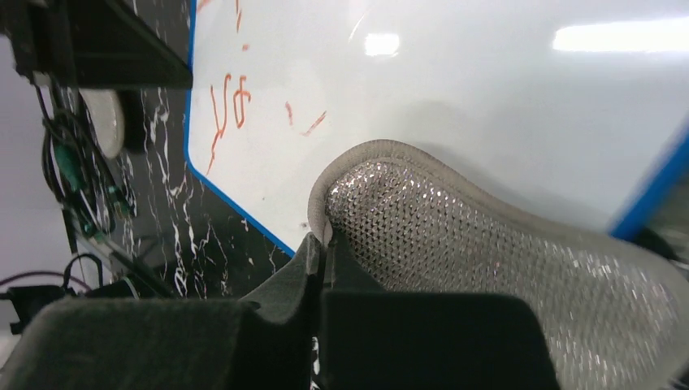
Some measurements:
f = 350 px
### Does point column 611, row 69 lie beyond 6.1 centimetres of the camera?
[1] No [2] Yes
[2] Yes

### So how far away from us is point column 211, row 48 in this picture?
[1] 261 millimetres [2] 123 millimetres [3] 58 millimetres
[1] 261 millimetres

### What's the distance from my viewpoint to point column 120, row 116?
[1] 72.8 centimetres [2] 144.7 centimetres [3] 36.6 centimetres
[3] 36.6 centimetres

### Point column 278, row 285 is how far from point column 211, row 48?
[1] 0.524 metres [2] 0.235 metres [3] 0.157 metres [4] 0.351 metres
[2] 0.235 metres

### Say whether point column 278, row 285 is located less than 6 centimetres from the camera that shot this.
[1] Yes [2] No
[2] No

